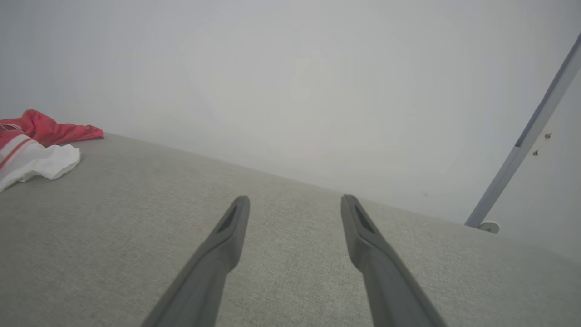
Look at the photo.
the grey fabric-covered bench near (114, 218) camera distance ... 25cm
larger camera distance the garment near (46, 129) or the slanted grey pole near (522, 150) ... The slanted grey pole
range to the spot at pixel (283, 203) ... 31cm
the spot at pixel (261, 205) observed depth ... 30cm
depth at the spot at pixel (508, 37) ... 33cm
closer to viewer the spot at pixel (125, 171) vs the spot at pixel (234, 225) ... The spot at pixel (234, 225)
